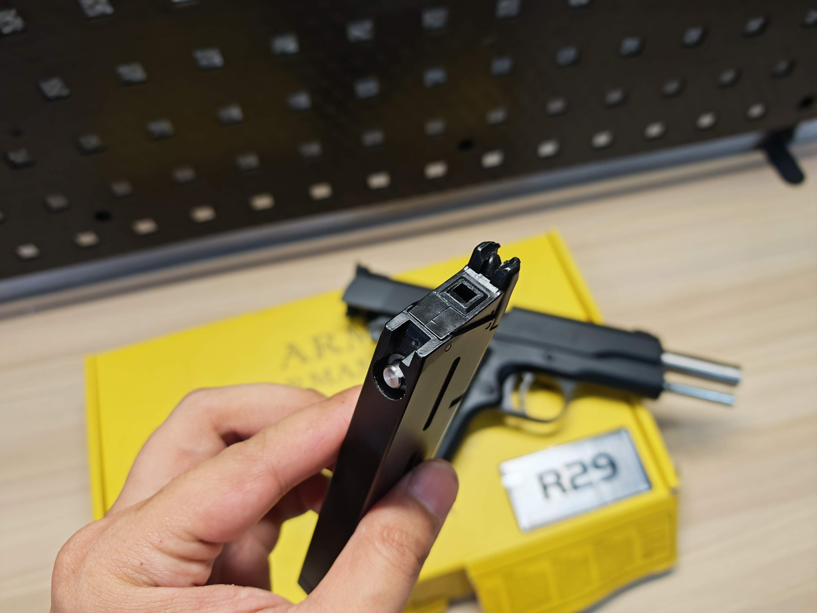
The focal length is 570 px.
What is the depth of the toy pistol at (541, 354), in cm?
30.6
